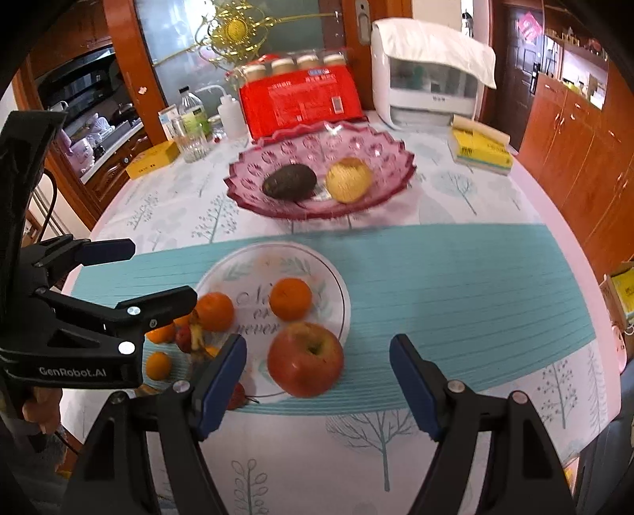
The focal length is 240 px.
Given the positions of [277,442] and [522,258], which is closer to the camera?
[277,442]

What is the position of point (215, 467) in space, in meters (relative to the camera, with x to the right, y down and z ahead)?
(-0.105, 0.199, 0.171)

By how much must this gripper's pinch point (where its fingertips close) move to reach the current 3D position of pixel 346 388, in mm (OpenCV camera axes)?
(27, 74, 84)

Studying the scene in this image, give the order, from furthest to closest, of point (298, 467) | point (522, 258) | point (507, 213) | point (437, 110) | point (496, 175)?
point (437, 110) > point (496, 175) > point (507, 213) > point (522, 258) > point (298, 467)

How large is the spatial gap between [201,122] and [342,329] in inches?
27.14

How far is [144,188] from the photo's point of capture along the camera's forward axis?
20.01 inches

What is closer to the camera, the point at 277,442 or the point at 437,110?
the point at 277,442

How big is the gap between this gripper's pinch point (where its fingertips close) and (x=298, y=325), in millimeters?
78

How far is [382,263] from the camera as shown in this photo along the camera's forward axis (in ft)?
0.951

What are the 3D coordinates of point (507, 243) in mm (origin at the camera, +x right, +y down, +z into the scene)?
(287, -45, 284)

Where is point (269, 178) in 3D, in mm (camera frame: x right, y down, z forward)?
(-72, -139, 333)

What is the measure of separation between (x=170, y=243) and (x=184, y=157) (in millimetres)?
322

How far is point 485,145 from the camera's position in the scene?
14.06 inches

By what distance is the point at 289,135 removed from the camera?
15.78 inches

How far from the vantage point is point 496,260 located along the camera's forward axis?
0.888 feet

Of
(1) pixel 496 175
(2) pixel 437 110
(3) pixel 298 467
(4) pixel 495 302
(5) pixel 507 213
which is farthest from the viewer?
(2) pixel 437 110

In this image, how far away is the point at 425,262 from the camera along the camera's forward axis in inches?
11.15

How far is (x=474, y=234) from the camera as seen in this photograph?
0.982 feet

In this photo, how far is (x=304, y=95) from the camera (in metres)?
0.456

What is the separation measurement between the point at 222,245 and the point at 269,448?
0.276 metres

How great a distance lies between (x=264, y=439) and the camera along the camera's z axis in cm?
18.9

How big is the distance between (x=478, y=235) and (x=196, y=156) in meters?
0.650

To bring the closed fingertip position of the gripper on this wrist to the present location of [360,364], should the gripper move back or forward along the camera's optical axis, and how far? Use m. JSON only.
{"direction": "forward", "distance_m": 0.096}

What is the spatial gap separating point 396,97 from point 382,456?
62.2 cm

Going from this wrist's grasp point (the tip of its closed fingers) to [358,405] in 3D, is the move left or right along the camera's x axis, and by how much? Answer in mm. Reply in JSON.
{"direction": "right", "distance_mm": 37}

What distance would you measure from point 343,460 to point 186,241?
0.376 metres

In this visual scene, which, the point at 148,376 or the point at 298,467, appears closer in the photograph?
the point at 298,467
